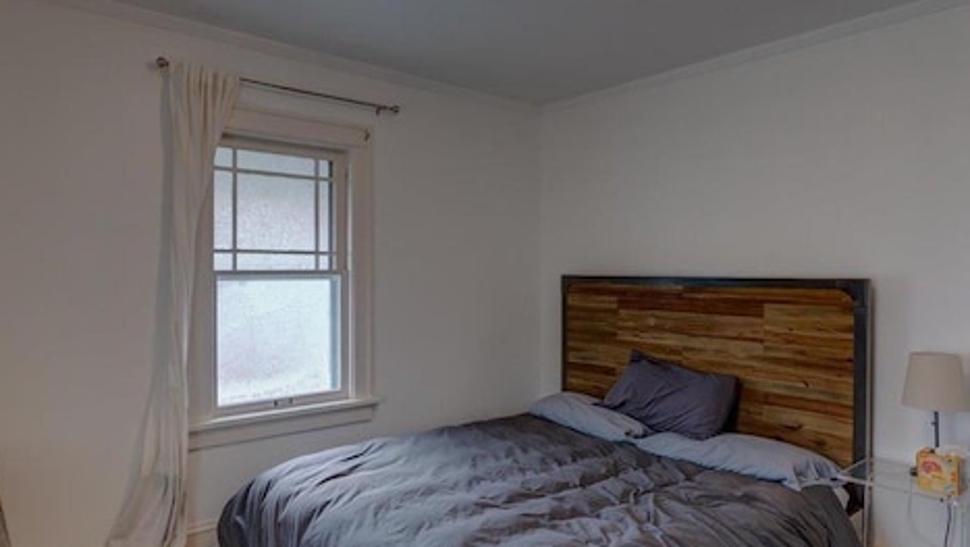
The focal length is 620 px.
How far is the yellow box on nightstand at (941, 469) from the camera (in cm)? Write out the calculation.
Edge pixels: (913, 472), (963, 472)
True size ≈ 18.3 cm
Apparent size = 963 - 913 = 50 px
Distance = focal length * true size / apparent size = 620 * 18.3 / 50 = 226.9 cm
